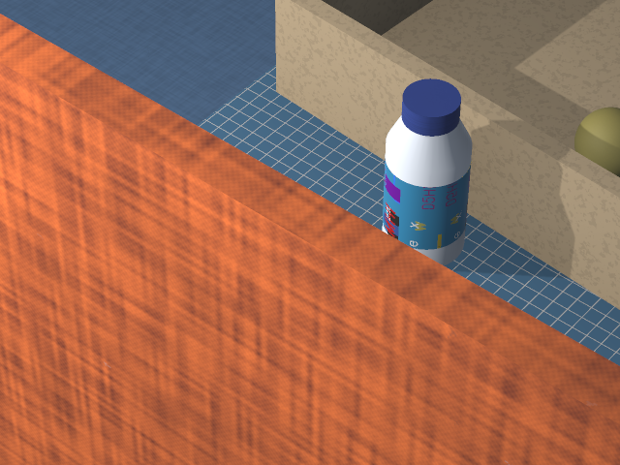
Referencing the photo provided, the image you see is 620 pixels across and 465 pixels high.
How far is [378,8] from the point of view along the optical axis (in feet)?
3.875

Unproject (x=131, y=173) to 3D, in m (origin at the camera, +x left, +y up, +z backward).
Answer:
(0.064, 0.021, -0.707)

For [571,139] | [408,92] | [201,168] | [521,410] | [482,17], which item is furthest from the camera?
[482,17]

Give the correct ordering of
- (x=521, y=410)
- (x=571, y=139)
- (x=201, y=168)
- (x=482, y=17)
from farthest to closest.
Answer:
(x=482, y=17) > (x=571, y=139) > (x=201, y=168) > (x=521, y=410)

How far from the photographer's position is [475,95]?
3.447ft

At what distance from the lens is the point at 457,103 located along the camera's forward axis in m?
1.005

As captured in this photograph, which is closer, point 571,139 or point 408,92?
point 408,92

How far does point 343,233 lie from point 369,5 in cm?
53.0

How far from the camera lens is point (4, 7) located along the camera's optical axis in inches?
88.32

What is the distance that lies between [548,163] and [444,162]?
5.5cm

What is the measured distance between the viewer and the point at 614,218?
1007 mm

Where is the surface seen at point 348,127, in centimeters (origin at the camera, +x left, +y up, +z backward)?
(-2.2, 6.0, -113.3)

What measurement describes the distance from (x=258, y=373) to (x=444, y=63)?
489 millimetres

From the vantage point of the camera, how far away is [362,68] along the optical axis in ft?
3.586

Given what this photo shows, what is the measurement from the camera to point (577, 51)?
118.9 cm

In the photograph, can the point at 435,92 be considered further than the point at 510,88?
No

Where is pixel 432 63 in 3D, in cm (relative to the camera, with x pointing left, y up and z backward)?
(-7.3, 10.1, -118.1)

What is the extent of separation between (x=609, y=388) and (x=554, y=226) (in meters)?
0.437

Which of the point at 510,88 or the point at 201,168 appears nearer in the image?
the point at 201,168

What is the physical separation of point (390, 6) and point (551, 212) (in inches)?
8.30

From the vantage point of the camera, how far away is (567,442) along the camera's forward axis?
0.625 m

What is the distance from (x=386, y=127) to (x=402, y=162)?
0.304 feet

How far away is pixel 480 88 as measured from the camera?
1165mm
